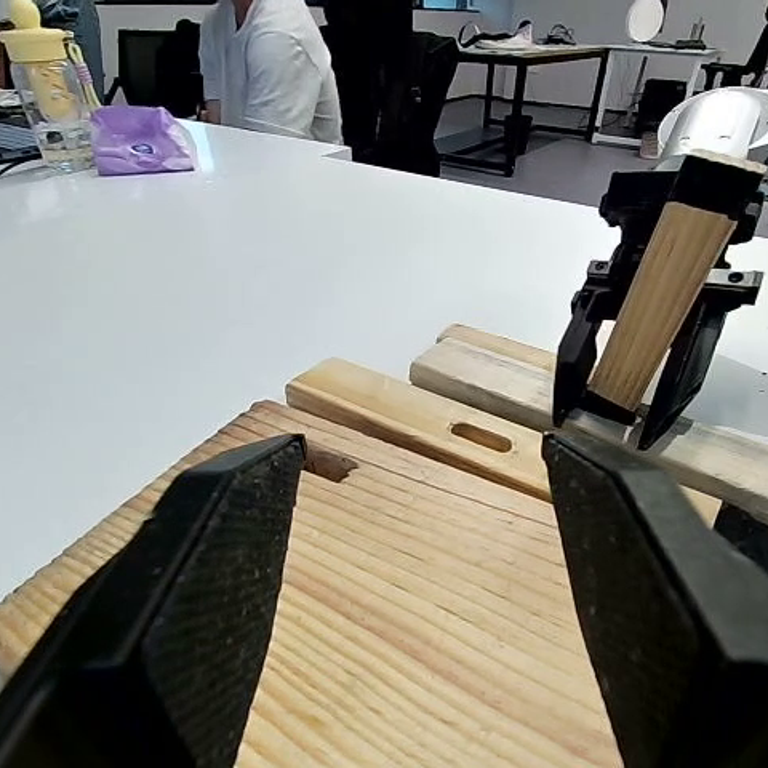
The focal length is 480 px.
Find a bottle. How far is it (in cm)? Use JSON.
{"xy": [55, 103], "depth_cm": 61.2}
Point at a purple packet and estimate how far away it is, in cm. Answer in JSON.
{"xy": [136, 140], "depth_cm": 63.8}
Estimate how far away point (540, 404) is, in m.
0.256
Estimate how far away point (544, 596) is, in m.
0.171
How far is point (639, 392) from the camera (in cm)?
23.5
